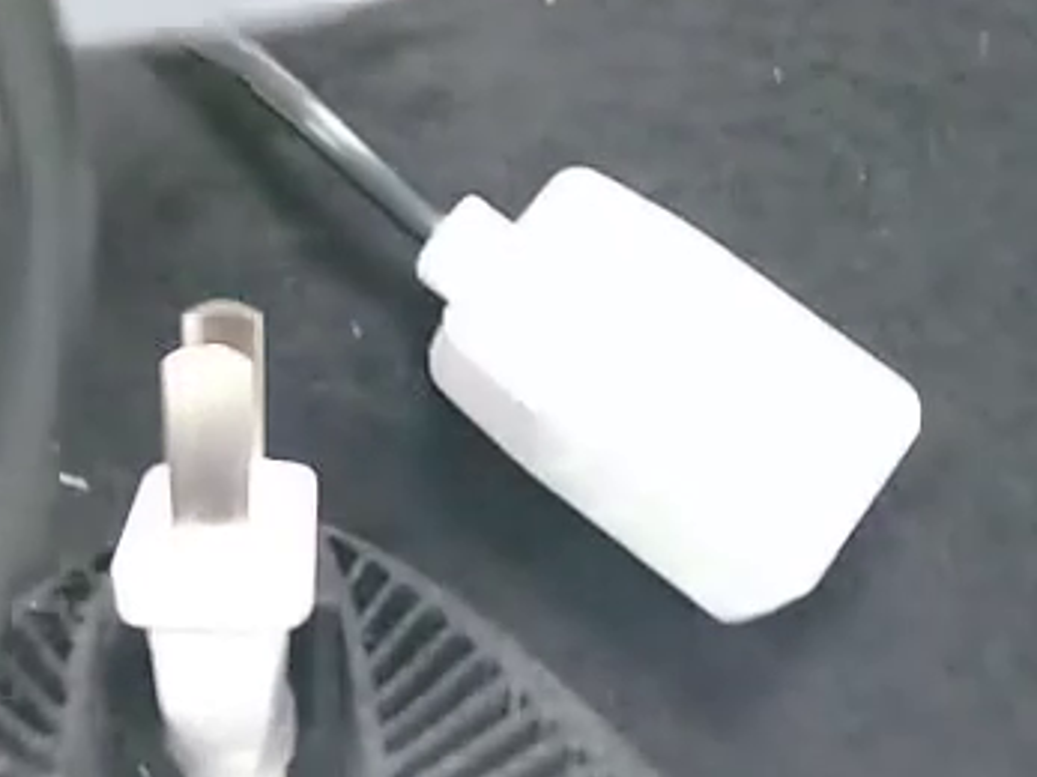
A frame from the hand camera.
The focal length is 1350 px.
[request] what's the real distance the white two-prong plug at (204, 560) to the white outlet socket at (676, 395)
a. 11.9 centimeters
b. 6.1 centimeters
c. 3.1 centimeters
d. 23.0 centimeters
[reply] b
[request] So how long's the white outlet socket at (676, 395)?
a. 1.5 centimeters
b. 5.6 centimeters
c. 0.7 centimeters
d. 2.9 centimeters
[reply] b
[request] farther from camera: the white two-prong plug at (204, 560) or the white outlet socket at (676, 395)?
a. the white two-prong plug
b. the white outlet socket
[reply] b
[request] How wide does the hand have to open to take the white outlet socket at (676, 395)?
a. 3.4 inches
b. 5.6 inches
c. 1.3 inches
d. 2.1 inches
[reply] c
